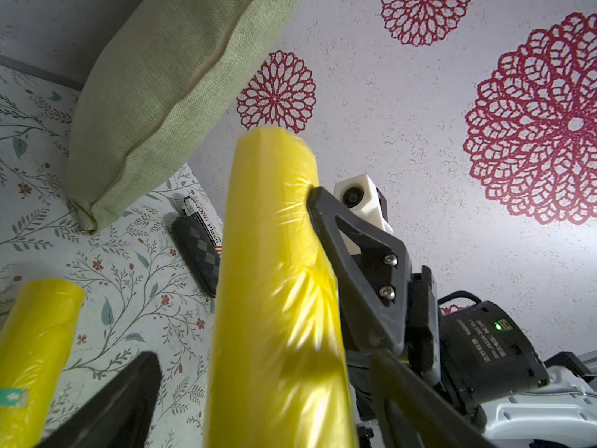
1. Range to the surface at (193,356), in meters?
0.360
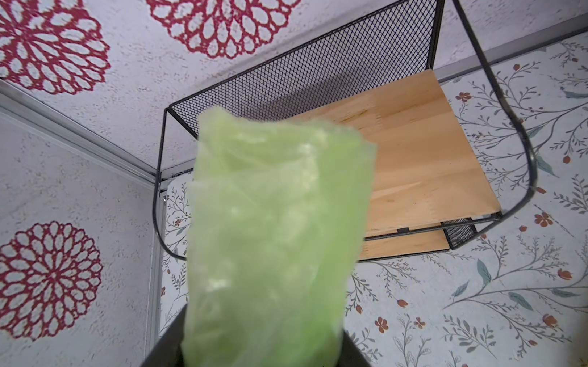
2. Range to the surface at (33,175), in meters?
0.365
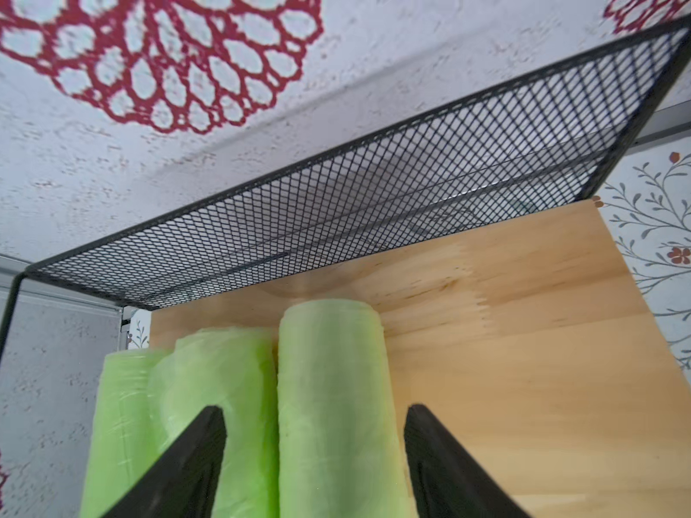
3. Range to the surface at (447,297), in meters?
0.152
